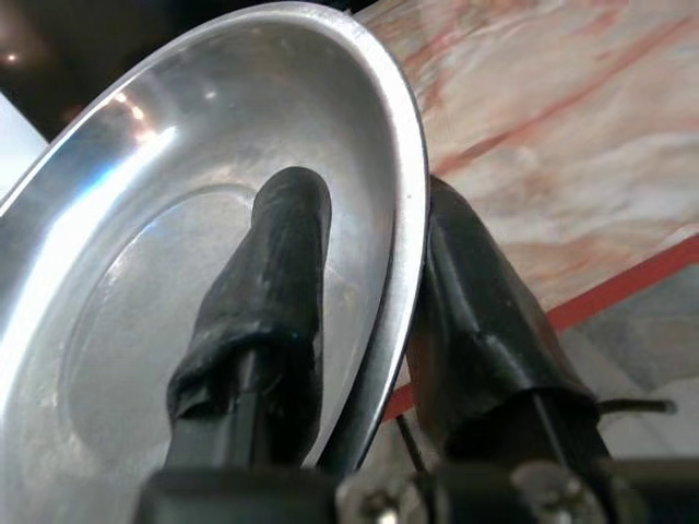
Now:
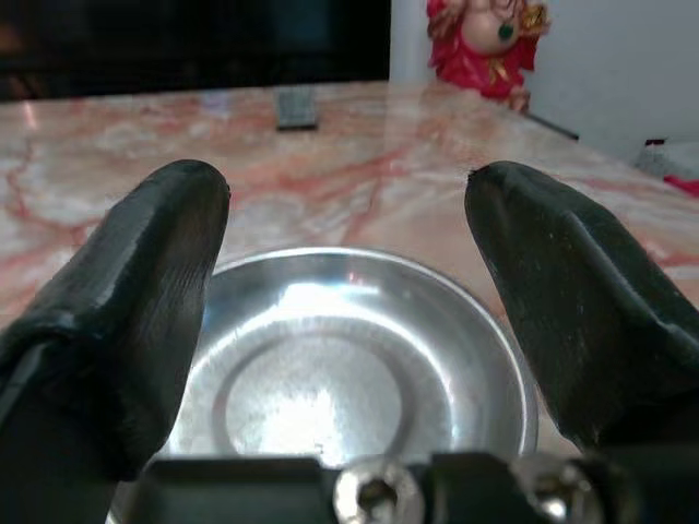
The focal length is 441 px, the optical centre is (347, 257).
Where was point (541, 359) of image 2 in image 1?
on the gripper
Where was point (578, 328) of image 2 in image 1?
on the gripper
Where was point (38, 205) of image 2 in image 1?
hidden
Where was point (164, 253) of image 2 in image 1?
on the gripper
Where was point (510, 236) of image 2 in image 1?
on the gripper
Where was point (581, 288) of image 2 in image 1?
on the gripper
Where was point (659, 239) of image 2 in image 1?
out of view
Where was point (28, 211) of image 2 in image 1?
hidden
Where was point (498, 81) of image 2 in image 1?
out of view
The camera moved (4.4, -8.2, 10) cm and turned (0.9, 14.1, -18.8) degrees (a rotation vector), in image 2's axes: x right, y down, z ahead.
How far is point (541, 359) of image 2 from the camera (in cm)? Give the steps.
In image 1: it moves with the camera, so can't triangulate
Depth ≈ 7.4 cm
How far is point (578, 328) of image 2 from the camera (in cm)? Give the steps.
In image 1: it moves with the camera, so can't triangulate
Depth ≈ 6.3 cm
